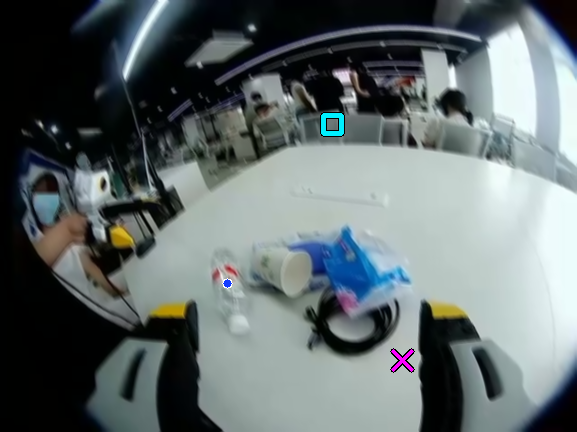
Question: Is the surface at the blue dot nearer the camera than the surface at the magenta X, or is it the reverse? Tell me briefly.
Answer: It looks like the surface at the magenta X is nearer.

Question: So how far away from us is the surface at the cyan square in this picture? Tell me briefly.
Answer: Around 47.9 inches.

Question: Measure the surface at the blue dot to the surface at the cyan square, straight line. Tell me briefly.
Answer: About 49.5 inches, straight-line.

